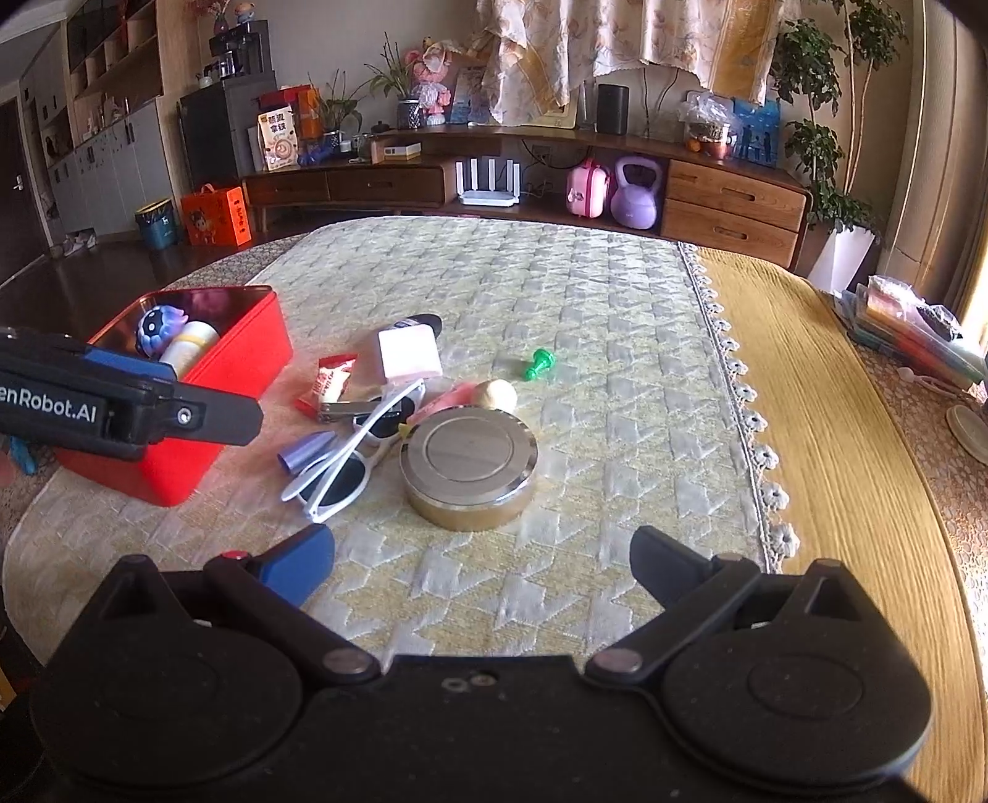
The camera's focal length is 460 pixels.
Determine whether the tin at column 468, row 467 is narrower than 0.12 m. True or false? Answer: True
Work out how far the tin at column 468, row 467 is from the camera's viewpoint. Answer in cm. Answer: About 23.8 cm
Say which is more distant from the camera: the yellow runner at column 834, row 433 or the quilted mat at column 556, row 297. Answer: The quilted mat
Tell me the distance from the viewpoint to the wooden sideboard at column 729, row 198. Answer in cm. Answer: About 125.6 cm
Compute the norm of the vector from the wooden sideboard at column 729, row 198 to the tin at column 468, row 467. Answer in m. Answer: About 1.522 m
